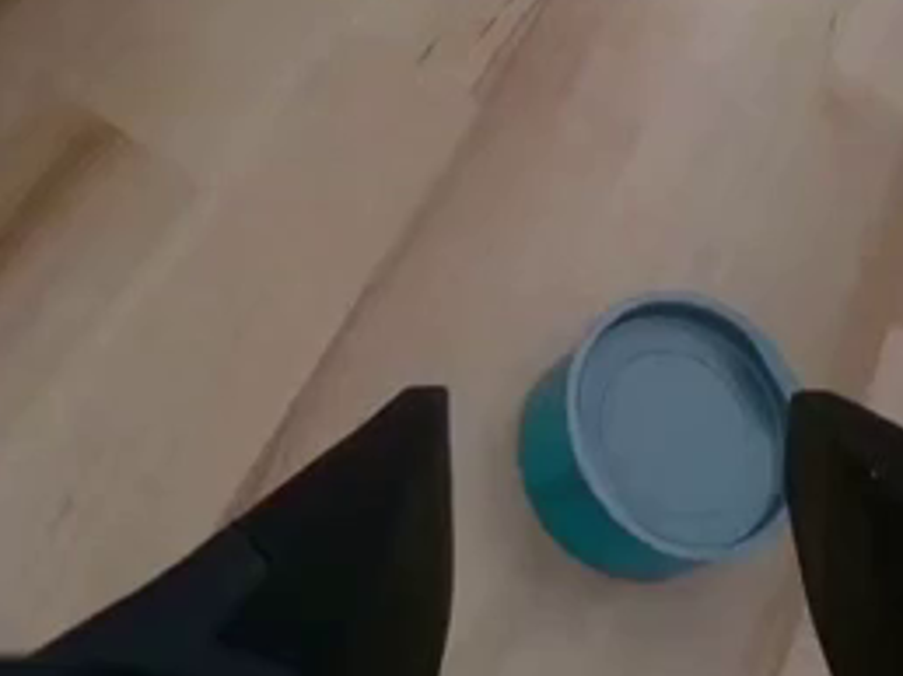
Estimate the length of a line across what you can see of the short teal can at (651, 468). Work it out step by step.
Real span ~ 6.9 cm
Opposite edges: (642, 579), (666, 297)
Apparent span = sqrt((666 - 642)**2 + (579 - 297)**2) = 283 px
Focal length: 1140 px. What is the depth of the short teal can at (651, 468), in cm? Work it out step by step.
Depth = focal length * real span / apparent span = 1140 * 6.9 / 283 = 27.8 cm
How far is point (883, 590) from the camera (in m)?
0.085
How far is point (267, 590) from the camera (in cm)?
6.6
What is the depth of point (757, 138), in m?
0.360
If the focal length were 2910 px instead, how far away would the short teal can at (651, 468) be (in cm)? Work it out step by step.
Depth = focal length * real span / apparent span = 2910 * 6.9 / 283 = 71.0 cm
